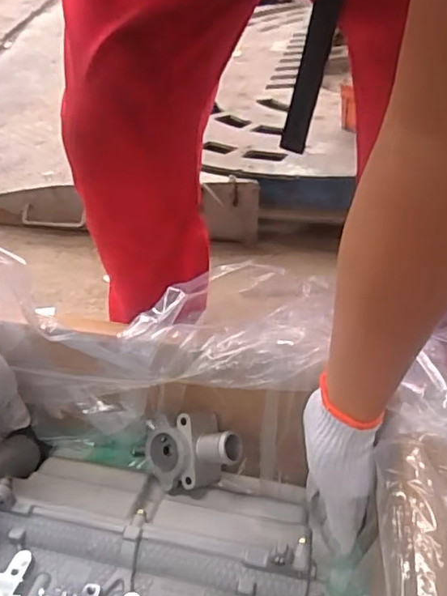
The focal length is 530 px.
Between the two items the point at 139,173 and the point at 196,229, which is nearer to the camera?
the point at 139,173

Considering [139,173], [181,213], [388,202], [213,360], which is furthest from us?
[181,213]

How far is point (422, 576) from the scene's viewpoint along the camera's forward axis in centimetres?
32.0

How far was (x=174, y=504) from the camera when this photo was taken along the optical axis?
0.497 metres

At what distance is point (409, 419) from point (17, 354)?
0.387 m

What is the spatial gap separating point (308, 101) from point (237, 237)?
833mm

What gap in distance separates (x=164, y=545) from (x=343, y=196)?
3.562ft

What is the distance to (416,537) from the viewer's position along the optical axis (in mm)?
344

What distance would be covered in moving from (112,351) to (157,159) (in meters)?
0.215

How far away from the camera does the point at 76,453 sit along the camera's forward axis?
1.962 feet

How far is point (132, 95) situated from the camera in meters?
0.547

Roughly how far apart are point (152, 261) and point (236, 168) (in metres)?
0.709

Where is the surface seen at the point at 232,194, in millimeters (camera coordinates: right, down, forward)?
(20, -220, 1288)

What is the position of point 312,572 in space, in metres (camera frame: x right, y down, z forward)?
(0.079, 0.242, 0.428)

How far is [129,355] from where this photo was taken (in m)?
0.507

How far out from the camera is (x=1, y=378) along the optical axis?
0.532 meters

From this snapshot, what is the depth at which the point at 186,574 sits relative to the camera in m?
0.437

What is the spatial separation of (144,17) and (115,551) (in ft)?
1.568

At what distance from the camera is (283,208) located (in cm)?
136.5

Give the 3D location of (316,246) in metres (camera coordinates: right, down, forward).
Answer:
(0.233, -0.113, 1.394)

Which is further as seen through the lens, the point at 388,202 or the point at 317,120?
the point at 317,120

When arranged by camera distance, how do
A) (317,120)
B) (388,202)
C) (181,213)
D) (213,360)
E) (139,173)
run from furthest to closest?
(317,120), (181,213), (139,173), (213,360), (388,202)

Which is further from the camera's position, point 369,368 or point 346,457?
point 346,457
